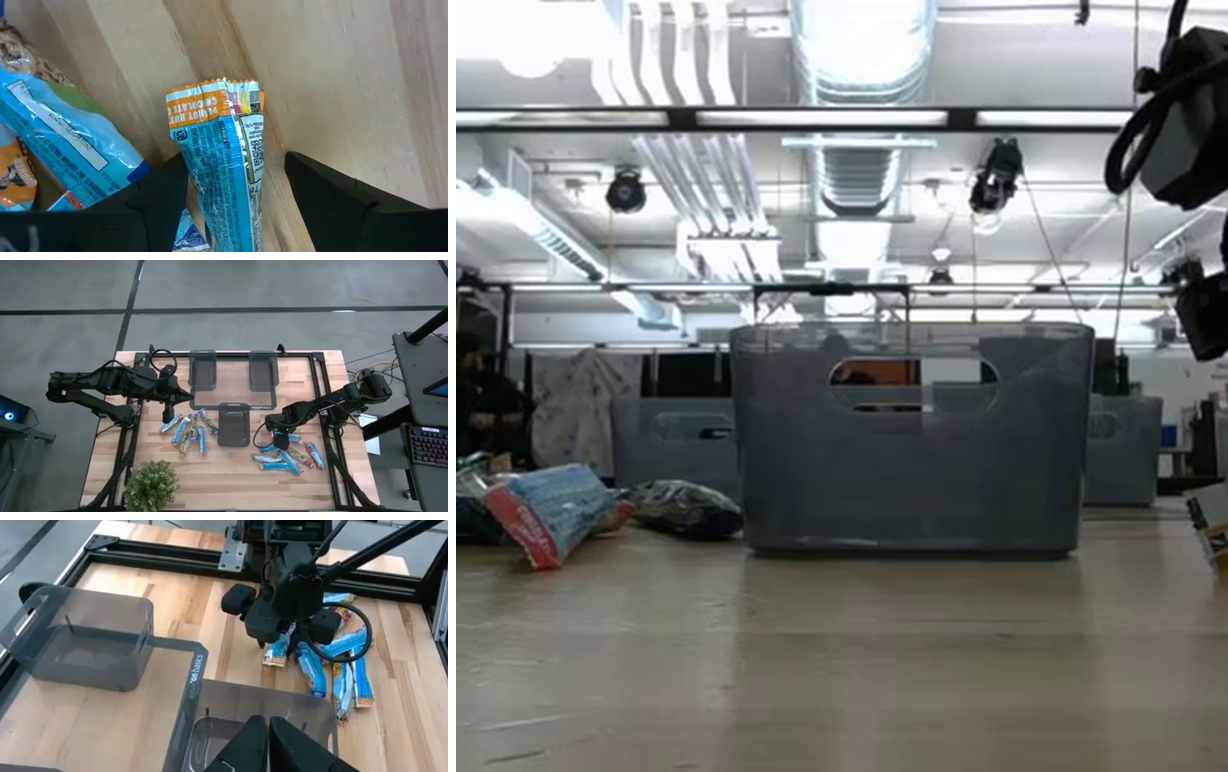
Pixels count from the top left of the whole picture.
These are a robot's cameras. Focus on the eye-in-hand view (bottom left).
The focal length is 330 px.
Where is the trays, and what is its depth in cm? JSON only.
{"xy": [84, 639], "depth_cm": 57.1}
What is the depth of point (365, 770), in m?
0.457
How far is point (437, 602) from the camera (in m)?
0.655
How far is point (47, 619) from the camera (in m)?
0.560
